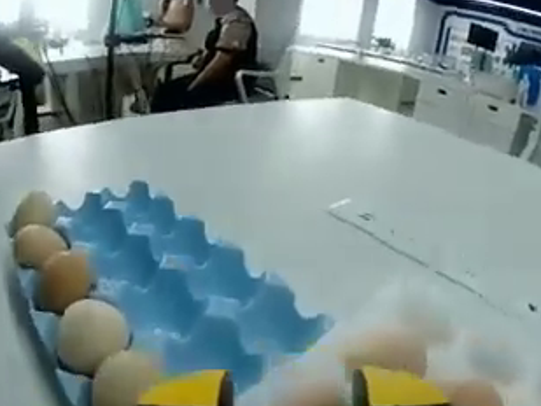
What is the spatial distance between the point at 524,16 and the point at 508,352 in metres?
7.70

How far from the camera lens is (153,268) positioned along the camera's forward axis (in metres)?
0.23

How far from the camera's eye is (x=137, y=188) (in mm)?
334

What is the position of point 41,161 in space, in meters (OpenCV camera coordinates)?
(-0.320, -0.055, 0.438)

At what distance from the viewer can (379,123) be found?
807 millimetres

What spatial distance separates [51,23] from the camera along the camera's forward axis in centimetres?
244.6

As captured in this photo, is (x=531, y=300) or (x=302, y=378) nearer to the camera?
(x=302, y=378)

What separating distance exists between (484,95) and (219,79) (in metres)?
1.71

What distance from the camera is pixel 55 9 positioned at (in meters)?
3.16

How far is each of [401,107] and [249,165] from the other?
3.71 metres

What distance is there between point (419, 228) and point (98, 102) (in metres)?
2.31

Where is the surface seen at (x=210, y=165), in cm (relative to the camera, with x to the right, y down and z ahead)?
(-7.9, -4.9, 47.9)

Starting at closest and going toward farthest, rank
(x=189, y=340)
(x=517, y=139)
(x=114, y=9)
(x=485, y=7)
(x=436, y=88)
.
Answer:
(x=189, y=340), (x=114, y=9), (x=517, y=139), (x=436, y=88), (x=485, y=7)

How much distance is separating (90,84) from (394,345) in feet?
8.03

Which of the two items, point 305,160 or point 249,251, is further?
point 305,160

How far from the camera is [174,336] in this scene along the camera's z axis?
18.8 centimetres

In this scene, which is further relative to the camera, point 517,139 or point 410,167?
point 517,139

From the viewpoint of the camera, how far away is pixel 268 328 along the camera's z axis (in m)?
0.21

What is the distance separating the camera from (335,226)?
365 millimetres

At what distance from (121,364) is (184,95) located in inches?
83.97

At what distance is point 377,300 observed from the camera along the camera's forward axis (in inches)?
8.67

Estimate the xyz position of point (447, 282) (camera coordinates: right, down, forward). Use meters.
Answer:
(0.154, 0.071, 0.290)

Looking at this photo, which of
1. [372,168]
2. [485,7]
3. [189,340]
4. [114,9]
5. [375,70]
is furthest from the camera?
[485,7]
